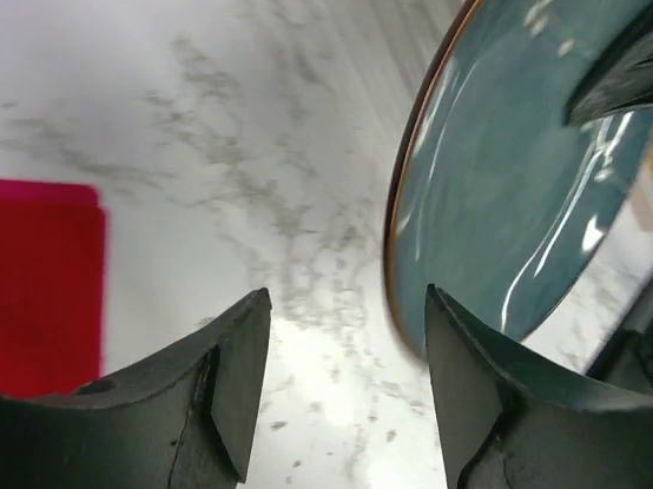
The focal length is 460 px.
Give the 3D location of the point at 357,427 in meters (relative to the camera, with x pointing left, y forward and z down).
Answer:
(-0.025, 0.366, 0.145)

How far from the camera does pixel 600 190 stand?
250 mm

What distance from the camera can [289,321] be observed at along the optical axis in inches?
13.46

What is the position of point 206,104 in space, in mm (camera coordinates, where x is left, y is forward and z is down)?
(82, 320, -96)

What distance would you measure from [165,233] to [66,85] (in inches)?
4.09

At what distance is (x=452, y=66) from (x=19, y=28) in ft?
0.85

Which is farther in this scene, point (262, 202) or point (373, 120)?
point (373, 120)

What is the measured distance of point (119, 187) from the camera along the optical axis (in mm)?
290

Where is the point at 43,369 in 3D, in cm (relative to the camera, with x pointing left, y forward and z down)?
(15.8, 26.4, 7.0)

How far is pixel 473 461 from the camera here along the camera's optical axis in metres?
0.09

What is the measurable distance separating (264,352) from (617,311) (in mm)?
584

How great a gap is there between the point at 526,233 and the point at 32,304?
0.27 m

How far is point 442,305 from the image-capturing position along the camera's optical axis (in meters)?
0.12

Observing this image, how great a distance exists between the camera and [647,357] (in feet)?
1.90

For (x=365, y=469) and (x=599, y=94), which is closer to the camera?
(x=599, y=94)

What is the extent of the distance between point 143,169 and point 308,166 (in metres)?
0.12

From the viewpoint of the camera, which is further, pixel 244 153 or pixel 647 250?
pixel 647 250

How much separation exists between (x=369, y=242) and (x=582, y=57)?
21.4cm

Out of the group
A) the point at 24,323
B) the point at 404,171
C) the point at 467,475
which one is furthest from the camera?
the point at 24,323

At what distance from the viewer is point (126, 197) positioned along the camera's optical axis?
11.50 inches

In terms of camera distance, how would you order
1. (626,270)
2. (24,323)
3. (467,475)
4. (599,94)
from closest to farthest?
(467,475), (599,94), (24,323), (626,270)

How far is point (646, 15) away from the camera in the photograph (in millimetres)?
198

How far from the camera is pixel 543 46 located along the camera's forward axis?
0.17 metres
